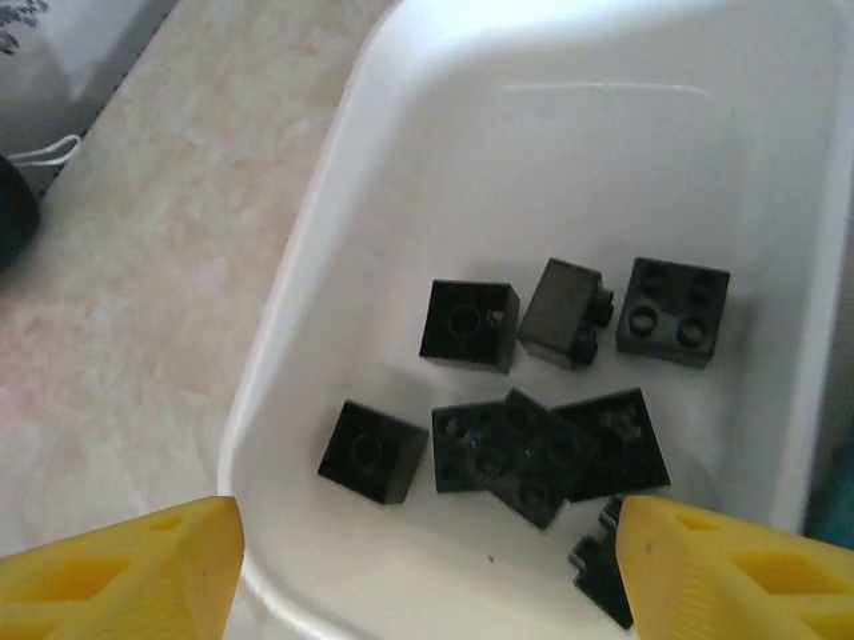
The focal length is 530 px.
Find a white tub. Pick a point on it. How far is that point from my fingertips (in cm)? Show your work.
Where the fingertips would meet: at (430, 523), depth ≈ 9.3 cm
White tub: at (511, 134), depth ≈ 24.1 cm
Ahead = object depth − fingertip depth = 24.1 − 9.3 = 14.8 cm
Right of the fingertips ≈ 3.8 cm
Down from the fingertips ≈ -12.4 cm
Distance = √(ahead² + right² + down²) = √(14.8² + 3.8² + (-12.4)²) = 19.7 cm
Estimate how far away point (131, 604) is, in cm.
6.1
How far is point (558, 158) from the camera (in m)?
0.23
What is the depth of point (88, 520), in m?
0.27
